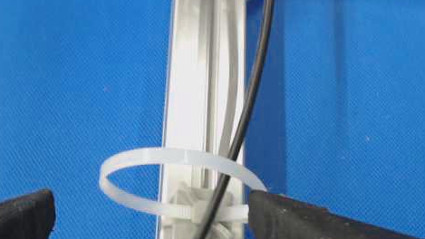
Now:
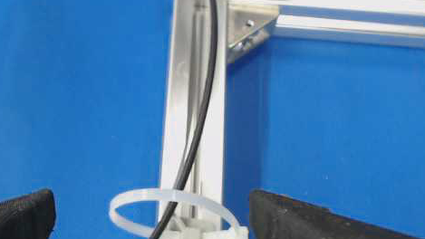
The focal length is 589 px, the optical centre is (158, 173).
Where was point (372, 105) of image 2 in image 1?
[421, 51]
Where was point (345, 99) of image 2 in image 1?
[388, 43]
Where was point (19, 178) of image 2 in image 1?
out of view
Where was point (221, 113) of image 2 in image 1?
[240, 57]
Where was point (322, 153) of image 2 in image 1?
[360, 108]
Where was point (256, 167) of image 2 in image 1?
[281, 126]
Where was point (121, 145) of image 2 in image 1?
[115, 98]
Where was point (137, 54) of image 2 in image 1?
out of view
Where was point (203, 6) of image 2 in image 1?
out of view
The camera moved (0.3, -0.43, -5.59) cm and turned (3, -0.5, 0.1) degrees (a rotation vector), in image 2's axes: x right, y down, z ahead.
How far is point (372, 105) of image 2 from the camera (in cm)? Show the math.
Match in image 1: (421, 51)
Lens distortion: small
With the camera's turn undone = (421, 51) rotated by (-3, 0.5, -0.1) degrees = (424, 82)
Shift in x = 424 - 372 = 52 px
Pixels from centre = 424 - 158 = 266 px
Depth = (focal length * move right - pixels from centre * move ahead) / shift = (589 * 0.3 - 266 * (-5.59)) / 52 = (176.7 - (-1486.94)) / 52 = 1663.64 / 52 = 32.0 cm
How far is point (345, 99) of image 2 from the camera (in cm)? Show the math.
Match in image 1: (388, 43)
Lens distortion: small
With the camera's turn undone = (388, 43) rotated by (-3, 0.5, -0.1) degrees = (391, 74)
Shift in x = 391 - 345 = 46 px
Pixels from centre = 391 - 158 = 233 px
Depth = (focal length * move right - pixels from centre * move ahead) / shift = (589 * 0.3 - 233 * (-5.59)) / 46 = (176.7 - (-1302.47)) / 46 = 1479.17 / 46 = 32.2 cm
